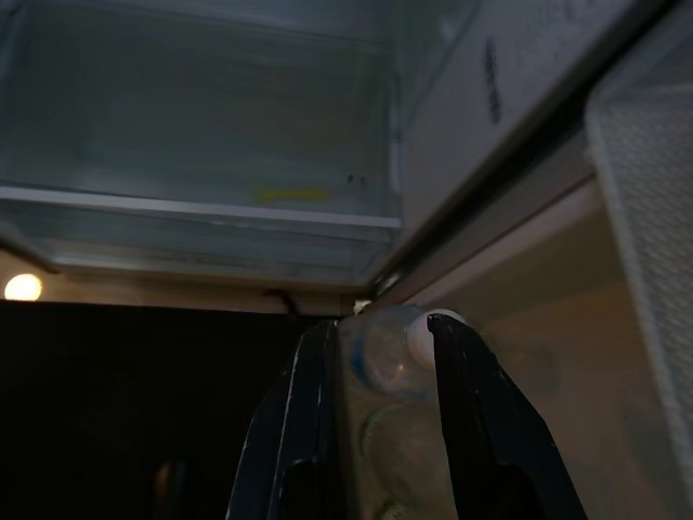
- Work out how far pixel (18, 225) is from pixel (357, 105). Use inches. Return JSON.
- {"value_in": 18.4}
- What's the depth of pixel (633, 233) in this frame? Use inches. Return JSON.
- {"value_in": 7.5}
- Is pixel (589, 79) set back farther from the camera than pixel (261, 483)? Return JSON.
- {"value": true}
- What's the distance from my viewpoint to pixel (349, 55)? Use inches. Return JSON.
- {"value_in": 23.0}
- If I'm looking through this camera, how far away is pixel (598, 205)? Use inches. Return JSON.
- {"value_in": 8.3}
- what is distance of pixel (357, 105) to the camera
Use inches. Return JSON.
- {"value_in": 25.6}
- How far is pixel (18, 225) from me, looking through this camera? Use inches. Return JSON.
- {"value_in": 20.5}
